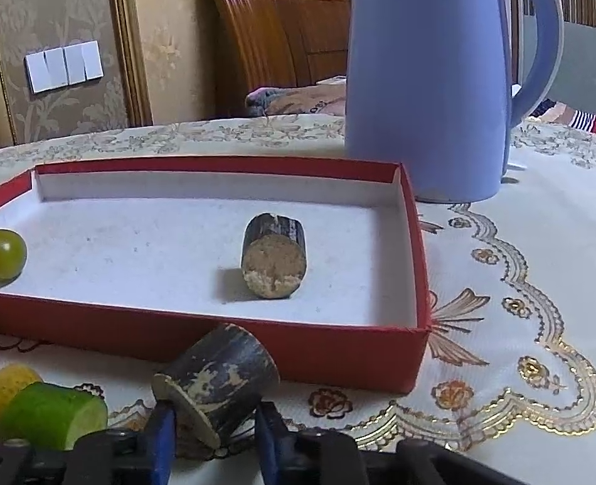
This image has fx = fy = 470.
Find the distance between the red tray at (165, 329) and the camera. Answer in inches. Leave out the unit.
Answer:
7.1
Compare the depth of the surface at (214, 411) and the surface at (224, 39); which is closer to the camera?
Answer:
surface at (214, 411)
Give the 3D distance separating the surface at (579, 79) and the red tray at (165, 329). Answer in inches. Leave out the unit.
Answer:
140.4
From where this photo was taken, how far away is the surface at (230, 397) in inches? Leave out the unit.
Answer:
5.2
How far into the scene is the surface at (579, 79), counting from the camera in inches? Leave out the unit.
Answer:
109.2
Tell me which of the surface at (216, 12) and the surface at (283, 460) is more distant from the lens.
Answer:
surface at (216, 12)
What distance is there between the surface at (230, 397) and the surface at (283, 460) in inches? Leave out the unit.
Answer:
1.7
